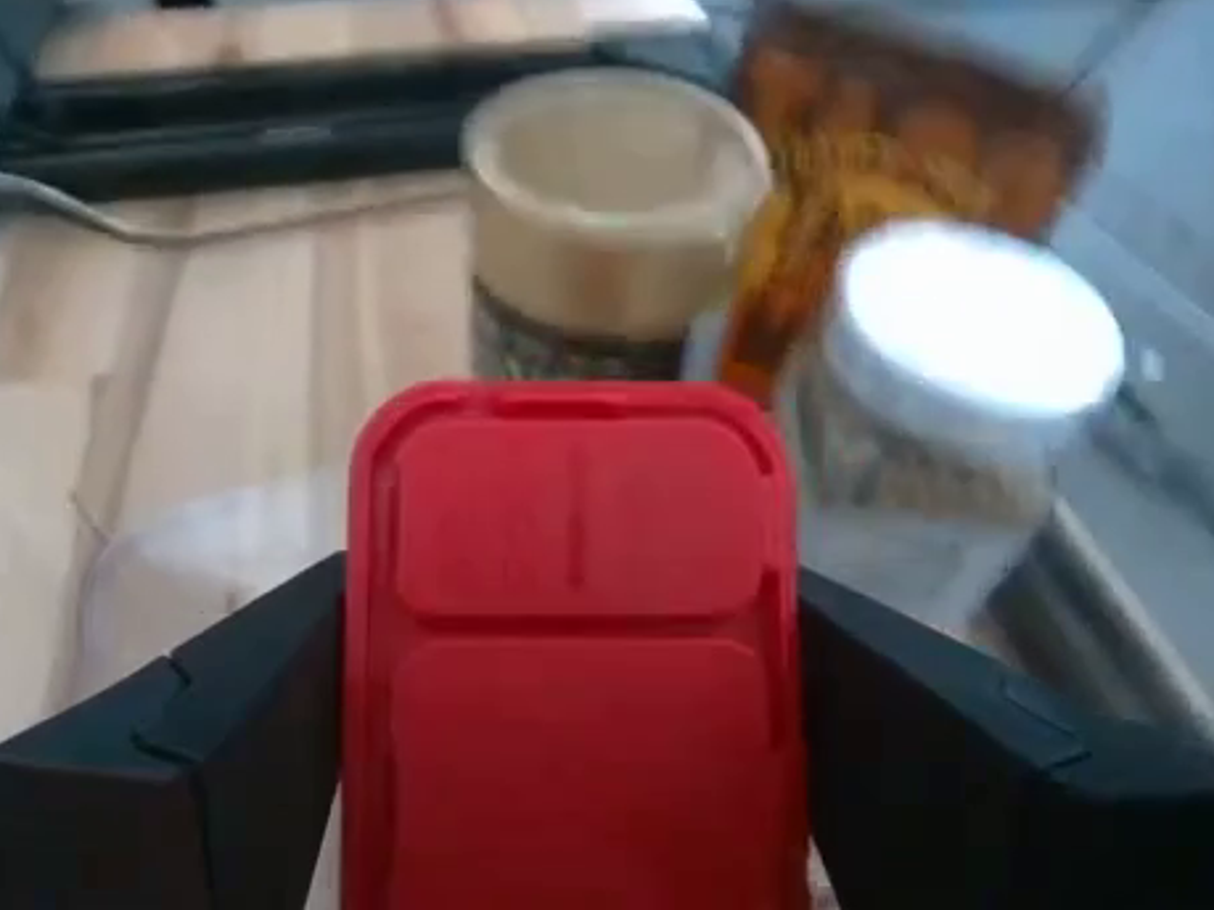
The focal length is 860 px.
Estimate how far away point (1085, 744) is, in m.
0.060
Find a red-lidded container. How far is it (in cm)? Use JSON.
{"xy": [572, 755], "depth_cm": 8.5}
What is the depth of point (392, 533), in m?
0.092
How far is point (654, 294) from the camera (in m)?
0.163
